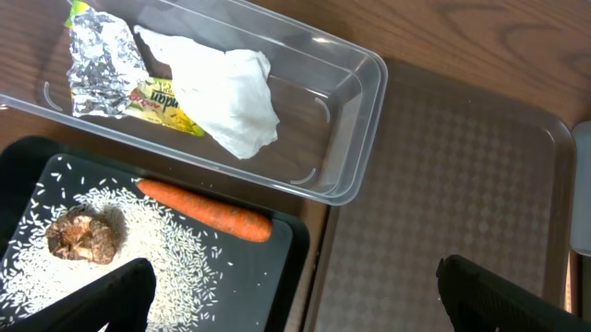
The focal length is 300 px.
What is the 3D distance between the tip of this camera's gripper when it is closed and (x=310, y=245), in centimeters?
23.0

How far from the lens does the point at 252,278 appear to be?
0.304 m

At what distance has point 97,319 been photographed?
0.069 m

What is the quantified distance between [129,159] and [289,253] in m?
0.189

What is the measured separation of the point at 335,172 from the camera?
273 mm

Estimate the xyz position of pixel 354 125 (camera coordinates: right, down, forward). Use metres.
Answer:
(0.050, -0.036, 0.268)

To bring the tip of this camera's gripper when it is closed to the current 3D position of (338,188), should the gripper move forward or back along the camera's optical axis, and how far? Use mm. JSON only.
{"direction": "forward", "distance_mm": 148}

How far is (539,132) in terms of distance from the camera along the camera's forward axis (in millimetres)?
387

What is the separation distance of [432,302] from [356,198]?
5.70 inches

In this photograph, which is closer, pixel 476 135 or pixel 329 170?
pixel 329 170

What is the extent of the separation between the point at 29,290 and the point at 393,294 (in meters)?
0.355

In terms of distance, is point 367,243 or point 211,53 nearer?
point 211,53

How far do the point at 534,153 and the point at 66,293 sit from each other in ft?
1.791

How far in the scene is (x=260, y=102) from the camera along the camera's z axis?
297 mm

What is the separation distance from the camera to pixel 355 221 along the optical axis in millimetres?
330

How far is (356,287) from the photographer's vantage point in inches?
12.63

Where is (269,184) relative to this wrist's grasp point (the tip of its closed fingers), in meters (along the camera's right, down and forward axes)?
(-0.021, -0.020, 0.130)

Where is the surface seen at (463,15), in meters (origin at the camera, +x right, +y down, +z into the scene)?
(0.217, -0.199, 0.390)

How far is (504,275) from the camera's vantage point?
1.163ft

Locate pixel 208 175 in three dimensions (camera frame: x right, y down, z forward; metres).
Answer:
(-0.093, 0.010, 0.312)

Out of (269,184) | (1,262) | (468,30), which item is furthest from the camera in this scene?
(468,30)

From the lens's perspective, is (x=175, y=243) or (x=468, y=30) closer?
(x=175, y=243)

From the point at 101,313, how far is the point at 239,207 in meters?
0.221

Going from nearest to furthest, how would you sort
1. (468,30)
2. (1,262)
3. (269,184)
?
(269,184), (1,262), (468,30)

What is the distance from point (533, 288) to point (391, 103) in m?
0.282

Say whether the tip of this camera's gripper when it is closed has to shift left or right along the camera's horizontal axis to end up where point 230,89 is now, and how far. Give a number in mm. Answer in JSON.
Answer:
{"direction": "left", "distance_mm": 64}

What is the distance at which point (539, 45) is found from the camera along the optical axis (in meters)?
0.407
